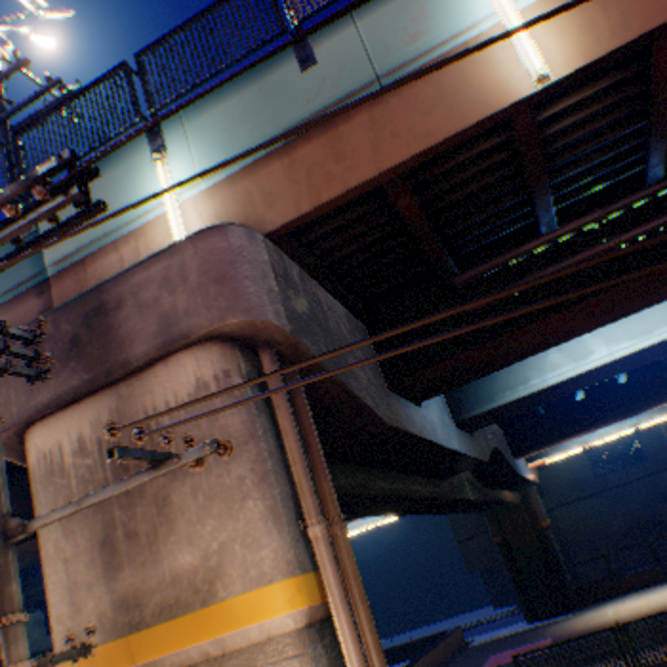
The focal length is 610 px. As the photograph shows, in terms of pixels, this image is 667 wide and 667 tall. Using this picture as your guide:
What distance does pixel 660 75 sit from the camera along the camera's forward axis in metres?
7.45

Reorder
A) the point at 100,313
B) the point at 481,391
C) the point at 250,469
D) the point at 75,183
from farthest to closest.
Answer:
the point at 481,391 → the point at 100,313 → the point at 250,469 → the point at 75,183

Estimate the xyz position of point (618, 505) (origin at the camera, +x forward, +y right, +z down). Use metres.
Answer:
(41.59, 20.38, 12.37)

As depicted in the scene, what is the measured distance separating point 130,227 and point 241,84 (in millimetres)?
2576

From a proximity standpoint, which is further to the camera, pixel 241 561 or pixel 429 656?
pixel 429 656

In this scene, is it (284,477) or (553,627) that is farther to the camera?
(553,627)

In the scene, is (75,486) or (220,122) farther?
(220,122)

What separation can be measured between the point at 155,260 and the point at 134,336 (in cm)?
97

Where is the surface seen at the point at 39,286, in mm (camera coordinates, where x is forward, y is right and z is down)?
(9623, -4436, -672)

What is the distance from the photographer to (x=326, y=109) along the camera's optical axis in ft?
27.2

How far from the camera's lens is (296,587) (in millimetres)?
6111

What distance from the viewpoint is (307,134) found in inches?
328

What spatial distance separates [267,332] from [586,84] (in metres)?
5.14

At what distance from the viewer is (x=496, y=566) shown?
156 ft

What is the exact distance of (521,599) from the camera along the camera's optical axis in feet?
107

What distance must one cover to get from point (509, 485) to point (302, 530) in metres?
23.4

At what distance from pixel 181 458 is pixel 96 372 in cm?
324

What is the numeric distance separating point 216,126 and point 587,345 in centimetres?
1017

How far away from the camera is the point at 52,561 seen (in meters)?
7.28

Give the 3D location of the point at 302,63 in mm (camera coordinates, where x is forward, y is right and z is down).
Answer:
(8584, -400, -3626)

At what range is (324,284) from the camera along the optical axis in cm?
963

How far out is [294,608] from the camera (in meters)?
6.01

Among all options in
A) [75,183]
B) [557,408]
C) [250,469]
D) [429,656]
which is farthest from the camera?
[429,656]
